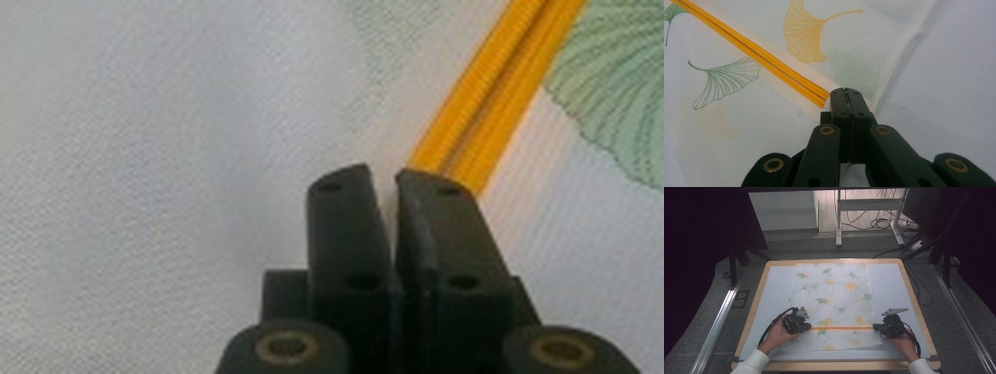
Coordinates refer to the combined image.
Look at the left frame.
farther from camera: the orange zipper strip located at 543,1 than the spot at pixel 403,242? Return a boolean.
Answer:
True
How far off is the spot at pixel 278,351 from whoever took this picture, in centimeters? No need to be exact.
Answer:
I'd say 7 cm.
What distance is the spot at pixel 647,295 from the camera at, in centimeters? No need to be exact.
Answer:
It's about 12 cm away.
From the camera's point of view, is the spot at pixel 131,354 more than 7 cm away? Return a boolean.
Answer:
True
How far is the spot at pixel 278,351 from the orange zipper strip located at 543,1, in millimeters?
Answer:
They're about 88 mm apart.
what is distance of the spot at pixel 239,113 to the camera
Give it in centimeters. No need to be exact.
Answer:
Roughly 13 cm from the viewpoint.
